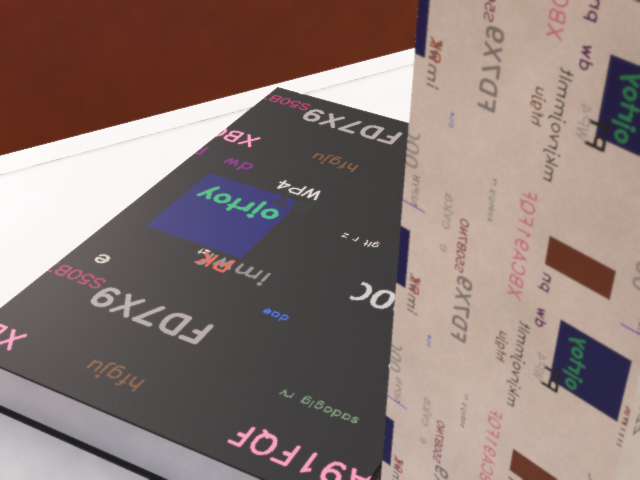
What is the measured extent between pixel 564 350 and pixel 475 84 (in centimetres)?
5.2

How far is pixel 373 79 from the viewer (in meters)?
0.544

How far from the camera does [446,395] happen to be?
0.787 feet

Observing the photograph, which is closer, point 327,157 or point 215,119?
point 327,157

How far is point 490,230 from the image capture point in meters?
0.210

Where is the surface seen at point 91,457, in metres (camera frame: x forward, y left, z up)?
(0.337, 0.068, -0.065)

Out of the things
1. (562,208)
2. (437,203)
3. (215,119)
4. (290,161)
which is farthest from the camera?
(215,119)

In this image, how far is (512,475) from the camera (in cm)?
23.4

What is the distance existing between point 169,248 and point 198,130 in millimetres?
122

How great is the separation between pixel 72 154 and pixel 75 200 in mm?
36

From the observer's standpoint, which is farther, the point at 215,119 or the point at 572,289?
the point at 215,119

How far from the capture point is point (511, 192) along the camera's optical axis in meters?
0.203

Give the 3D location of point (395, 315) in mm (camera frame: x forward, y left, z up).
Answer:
(242, -16, -16)

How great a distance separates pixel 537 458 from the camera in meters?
0.226

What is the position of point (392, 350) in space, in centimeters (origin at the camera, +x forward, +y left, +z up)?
(24.8, -1.6, -2.4)

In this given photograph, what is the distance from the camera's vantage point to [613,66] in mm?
176

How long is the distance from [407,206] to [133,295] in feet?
0.539

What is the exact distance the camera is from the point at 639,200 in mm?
182

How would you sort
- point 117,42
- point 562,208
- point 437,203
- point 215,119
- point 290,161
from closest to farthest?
point 562,208 < point 437,203 < point 290,161 < point 215,119 < point 117,42

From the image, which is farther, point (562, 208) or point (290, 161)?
point (290, 161)

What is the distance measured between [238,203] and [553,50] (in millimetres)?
241

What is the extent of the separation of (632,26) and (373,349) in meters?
0.192

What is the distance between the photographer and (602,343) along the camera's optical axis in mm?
200
